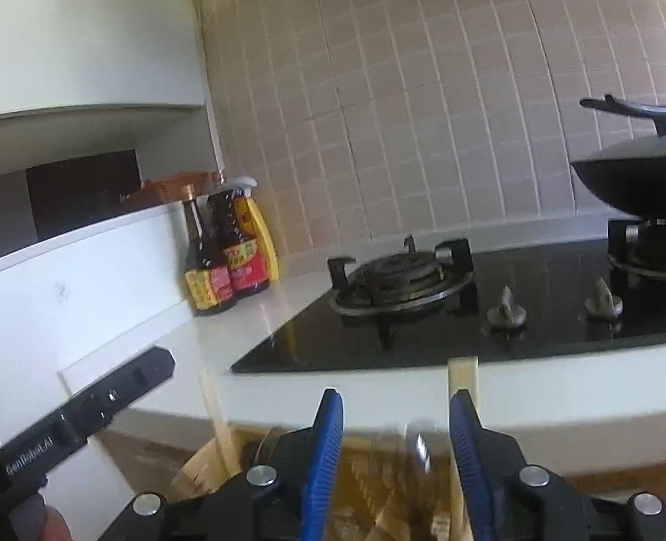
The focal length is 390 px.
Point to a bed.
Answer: bed not found
Give a pixel on a blurred pale utensil, and its distance along the optical axis in cm.
Answer: <419, 452>, 17.5 centimeters
